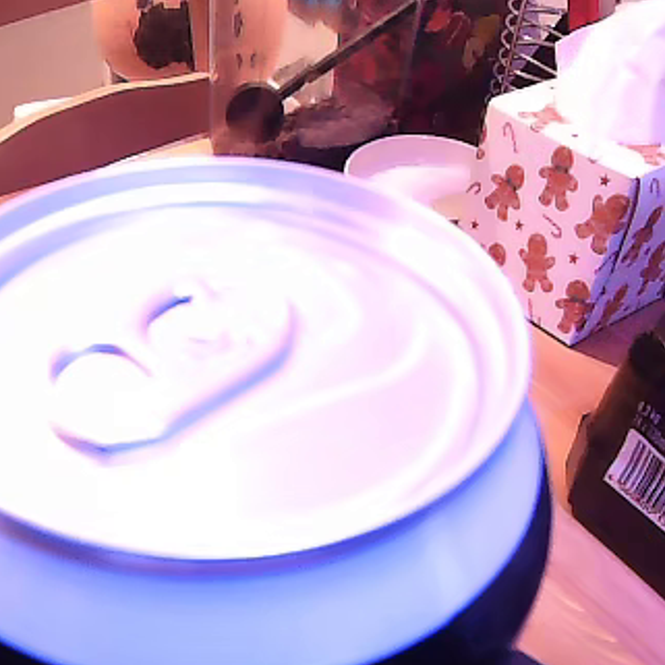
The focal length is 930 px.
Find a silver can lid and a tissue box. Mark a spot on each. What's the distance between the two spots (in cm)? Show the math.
Silver can lid: pixel (224, 359), depth ≈ 8.8 cm
Tissue box: pixel (587, 220), depth ≈ 55.8 cm
Difference in the image plane ≈ 26.3 cm
Depth difference = 55.8 - 8.8 = 47.0 cm
Distance = √(difference in the image plane² + depth difference²) = √(26.3² + 47.0²) = 53.9 cm
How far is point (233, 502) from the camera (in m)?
0.08
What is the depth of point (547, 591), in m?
0.48
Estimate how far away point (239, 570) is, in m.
0.07
